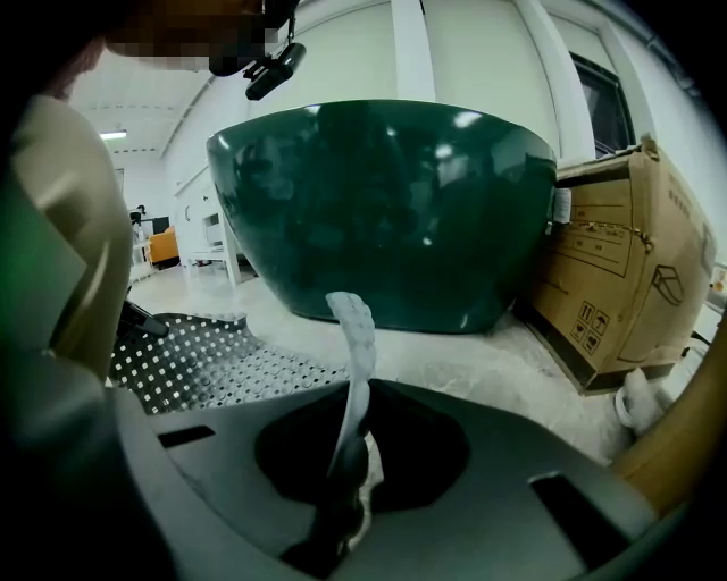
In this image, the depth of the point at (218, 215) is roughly 714 millimeters.
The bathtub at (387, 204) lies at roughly 275 millimeters from the camera.
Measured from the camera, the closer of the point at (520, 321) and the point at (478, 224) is the point at (478, 224).
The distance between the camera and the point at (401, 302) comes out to 394 millimeters.
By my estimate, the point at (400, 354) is 376 millimeters from the camera.
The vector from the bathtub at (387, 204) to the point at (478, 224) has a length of 169 millimeters.
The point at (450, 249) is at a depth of 303 millimeters.
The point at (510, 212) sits 244 millimeters from the camera.
